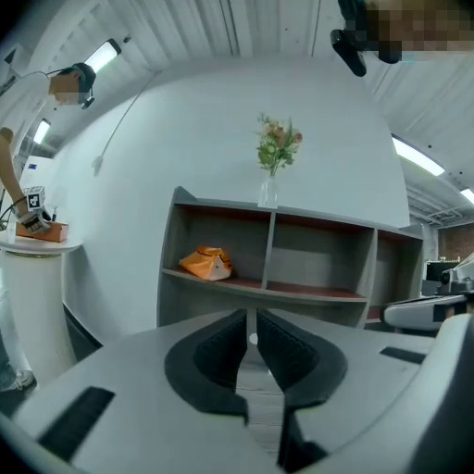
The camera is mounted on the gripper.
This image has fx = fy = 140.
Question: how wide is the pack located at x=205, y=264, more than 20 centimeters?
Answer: no

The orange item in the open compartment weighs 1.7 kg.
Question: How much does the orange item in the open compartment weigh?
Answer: The orange item weighs 1.7 kg.

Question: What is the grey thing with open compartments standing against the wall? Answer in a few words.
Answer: A shelf unit

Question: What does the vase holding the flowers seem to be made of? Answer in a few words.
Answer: Clear glass

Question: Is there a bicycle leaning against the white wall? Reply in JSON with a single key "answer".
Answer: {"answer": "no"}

